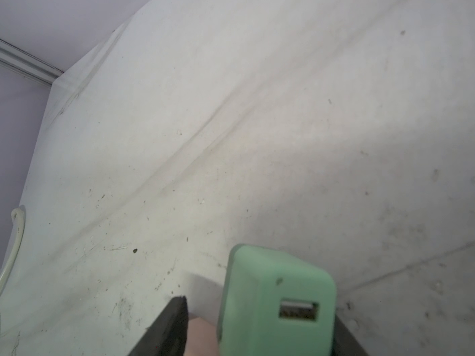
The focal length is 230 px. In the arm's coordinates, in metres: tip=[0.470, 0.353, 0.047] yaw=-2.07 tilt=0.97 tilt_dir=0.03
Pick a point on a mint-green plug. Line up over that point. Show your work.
Mint-green plug: pixel (273, 314)
Where the gripper would land: (270, 299)
Gap right in the image ≈ 0.028 m
Gap up in the image ≈ 0.005 m, after correcting for the viewing angle (in raw pixels, the point is below the landing spot)
Image right, in the arm's axes = (cos(yaw), sin(yaw)) = (cos(-2.07), sin(-2.07)) = (-0.479, -0.878)
Image up, in the arm's axes = (-sin(yaw), cos(yaw)) = (0.878, -0.479)
Move = gap right × image right + gap up × image up = 0.028 × (-0.479, -0.878) + 0.005 × (0.878, -0.479) = (-0.009, -0.027) m
Target = tip + move = (0.470, 0.353) + (-0.009, -0.027) = (0.461, 0.326) m
Distance to move = √((-0.009)² + (-0.027)²) = 0.028 m
Lined up before moving (within 0.02 m)? 0.028 ≥ 0.02, so no
